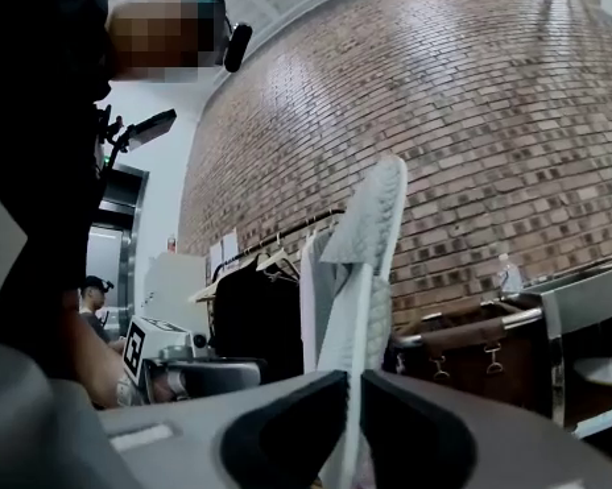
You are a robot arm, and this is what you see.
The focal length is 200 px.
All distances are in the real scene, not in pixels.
<question>Next, the distance between the spot at (392, 369) and the spot at (507, 161). Roughly is fine. Answer in a sentence.</question>
<answer>The estimated distance from the spot at (507, 161) to the spot at (392, 369) is 96 cm.</answer>
<question>Next, the distance between the spot at (263, 164) and the spot at (438, 182). Roughly is fine. Answer in a sentence.</question>
<answer>The estimated distance from the spot at (438, 182) to the spot at (263, 164) is 129 cm.</answer>
<question>Next, the distance between the spot at (265, 154) and the spot at (251, 108). Roughly is fine. Answer in a sentence.</question>
<answer>The estimated distance from the spot at (251, 108) to the spot at (265, 154) is 94 cm.</answer>
<question>From the camera's viewpoint, is the spot at (438, 182) closer in than the spot at (263, 164)? Yes or no?</question>
<answer>Yes</answer>
<question>Which has the lower depth value, the spot at (265, 154) or the spot at (251, 108)? Answer in a sentence.</question>
<answer>Between the spot at (265, 154) and the spot at (251, 108), the one that comes first in depth is the spot at (265, 154).</answer>
